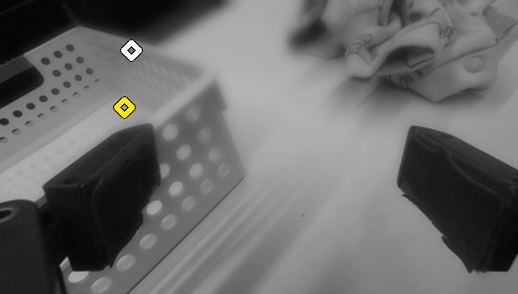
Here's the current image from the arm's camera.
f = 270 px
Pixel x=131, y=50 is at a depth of 21 centimetres.
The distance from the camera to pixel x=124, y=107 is 32 centimetres.
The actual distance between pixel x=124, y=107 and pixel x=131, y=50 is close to 13 centimetres.
